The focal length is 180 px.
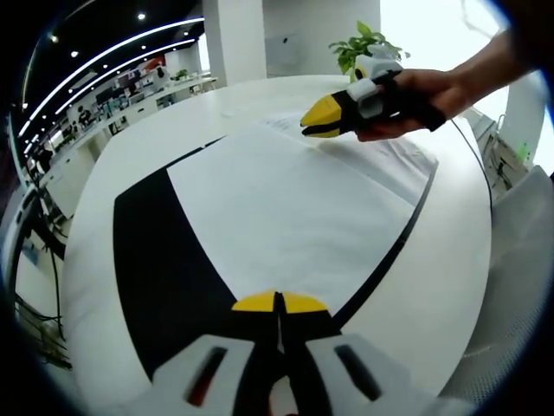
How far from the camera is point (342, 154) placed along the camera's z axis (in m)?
0.229

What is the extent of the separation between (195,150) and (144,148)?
190mm

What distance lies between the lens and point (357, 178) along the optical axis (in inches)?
7.68

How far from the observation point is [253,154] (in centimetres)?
24.5

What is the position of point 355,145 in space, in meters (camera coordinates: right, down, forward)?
(0.115, -0.094, 0.246)

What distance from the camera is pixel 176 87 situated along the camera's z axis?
1.841 metres

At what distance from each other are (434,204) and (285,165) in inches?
7.99

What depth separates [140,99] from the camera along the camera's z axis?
238.9cm

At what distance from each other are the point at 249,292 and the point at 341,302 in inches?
2.61

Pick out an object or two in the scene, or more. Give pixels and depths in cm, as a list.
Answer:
- page (285, 217): 16.7 cm

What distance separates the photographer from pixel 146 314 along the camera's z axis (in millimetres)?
104

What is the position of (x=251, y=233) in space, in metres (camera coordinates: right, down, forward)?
(-0.024, 0.022, 0.157)

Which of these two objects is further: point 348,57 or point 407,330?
point 348,57

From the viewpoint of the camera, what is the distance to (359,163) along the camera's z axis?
0.703 feet

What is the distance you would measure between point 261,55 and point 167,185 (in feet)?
10.043

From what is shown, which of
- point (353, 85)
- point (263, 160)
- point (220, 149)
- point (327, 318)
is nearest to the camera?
point (327, 318)

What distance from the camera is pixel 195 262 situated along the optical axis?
0.461ft

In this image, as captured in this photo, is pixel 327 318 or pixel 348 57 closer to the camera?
pixel 327 318
